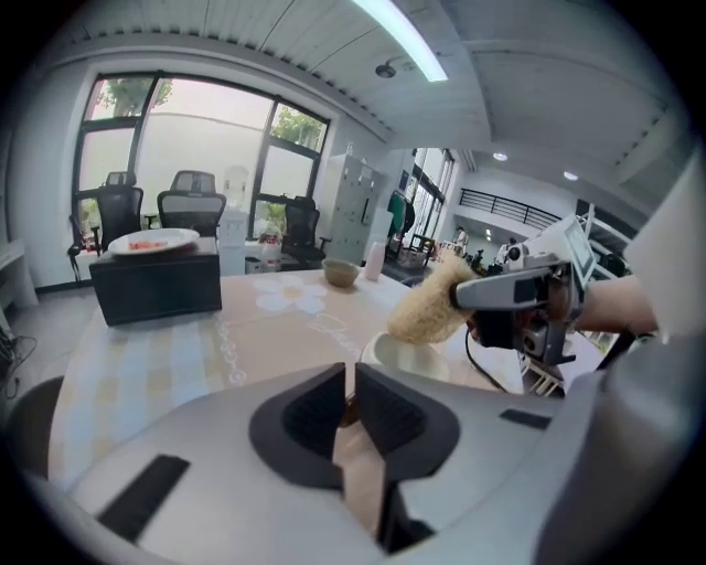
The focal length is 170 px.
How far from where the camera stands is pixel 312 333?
0.840 feet

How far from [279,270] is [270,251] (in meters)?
0.32

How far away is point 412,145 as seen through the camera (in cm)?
238.2

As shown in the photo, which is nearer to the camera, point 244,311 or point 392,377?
point 392,377

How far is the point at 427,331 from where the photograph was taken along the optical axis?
0.13 m

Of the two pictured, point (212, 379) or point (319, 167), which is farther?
point (319, 167)

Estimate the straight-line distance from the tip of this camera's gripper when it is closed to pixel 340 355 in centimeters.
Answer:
13.0

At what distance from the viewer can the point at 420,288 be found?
0.480ft

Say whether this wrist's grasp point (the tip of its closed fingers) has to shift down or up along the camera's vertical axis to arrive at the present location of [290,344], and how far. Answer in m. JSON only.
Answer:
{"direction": "down", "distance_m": 0.037}

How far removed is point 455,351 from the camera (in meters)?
0.28

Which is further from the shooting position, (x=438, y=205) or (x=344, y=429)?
(x=438, y=205)

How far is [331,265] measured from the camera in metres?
0.49

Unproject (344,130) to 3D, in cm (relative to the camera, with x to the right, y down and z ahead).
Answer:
(-7.7, -242.8, 212.0)

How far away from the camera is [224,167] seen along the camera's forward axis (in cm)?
159.2

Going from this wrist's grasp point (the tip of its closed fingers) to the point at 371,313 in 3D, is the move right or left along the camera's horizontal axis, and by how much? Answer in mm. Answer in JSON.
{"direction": "right", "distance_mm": 39}

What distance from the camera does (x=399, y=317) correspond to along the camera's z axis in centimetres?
14.6

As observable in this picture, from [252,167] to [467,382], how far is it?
2.83 metres

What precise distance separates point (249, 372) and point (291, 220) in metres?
2.34

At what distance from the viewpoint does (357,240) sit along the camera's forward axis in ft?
9.02

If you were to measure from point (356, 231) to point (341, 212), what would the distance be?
455 mm

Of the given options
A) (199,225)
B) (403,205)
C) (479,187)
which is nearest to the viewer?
(199,225)

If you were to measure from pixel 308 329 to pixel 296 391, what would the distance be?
0.671 ft

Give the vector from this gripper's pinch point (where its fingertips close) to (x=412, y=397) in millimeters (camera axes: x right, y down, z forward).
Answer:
(18, -4, -50)

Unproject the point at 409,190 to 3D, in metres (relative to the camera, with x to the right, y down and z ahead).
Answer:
(1.525, -2.324, 3.764)

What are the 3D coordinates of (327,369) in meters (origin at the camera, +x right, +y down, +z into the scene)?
(-0.014, 0.055, 0.098)

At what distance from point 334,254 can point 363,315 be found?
7.429ft

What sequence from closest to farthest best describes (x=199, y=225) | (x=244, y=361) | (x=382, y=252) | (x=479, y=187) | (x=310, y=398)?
(x=310, y=398), (x=244, y=361), (x=382, y=252), (x=199, y=225), (x=479, y=187)
